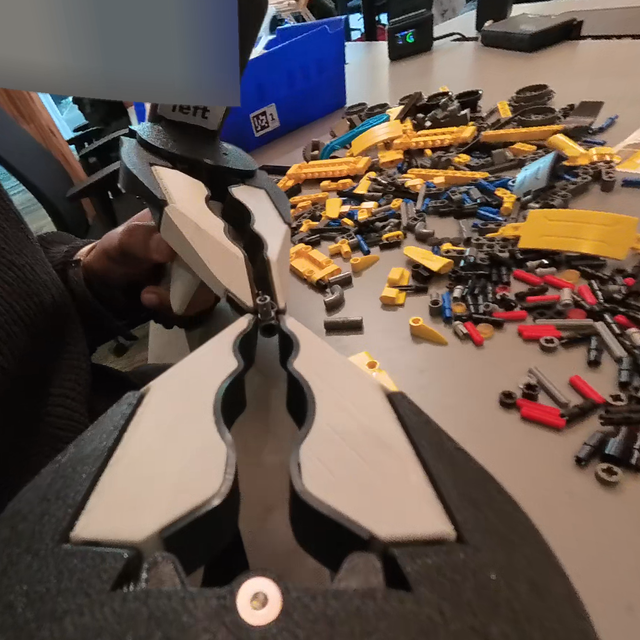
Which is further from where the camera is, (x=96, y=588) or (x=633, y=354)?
(x=633, y=354)

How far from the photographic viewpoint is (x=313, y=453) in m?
0.078

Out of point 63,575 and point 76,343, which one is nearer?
point 63,575

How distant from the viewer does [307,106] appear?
59.4cm

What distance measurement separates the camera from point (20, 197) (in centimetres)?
369.6

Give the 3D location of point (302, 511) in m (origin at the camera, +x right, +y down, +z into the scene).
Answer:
(-0.004, 0.037, 0.070)

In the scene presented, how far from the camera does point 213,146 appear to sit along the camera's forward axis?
239mm

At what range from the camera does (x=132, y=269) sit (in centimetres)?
24.6

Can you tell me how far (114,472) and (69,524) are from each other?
0.012m

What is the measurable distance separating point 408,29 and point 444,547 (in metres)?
0.857

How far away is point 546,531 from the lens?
5.74 inches

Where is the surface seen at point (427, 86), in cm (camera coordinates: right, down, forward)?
(14.0, -31.9, 60.0)

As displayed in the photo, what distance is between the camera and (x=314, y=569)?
0.145m

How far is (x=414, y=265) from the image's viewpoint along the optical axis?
0.275m

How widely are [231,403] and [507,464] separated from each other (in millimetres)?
128

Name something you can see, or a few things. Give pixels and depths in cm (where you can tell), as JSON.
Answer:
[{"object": "small dark grey connector", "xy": [265, 308]}, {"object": "blue bin", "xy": [288, 75], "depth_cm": 55.4}]

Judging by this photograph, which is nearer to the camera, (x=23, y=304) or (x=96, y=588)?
(x=96, y=588)
